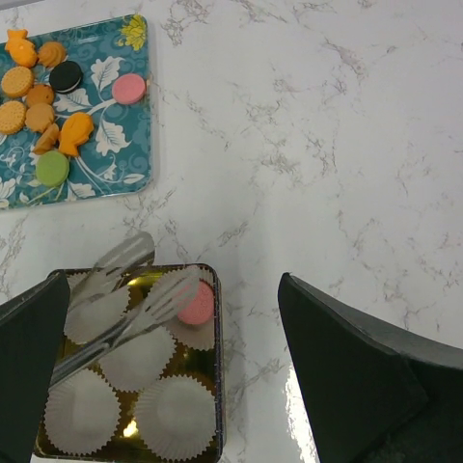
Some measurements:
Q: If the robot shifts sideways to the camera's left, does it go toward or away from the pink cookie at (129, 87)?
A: toward
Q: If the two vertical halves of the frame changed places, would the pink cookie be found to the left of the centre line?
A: no
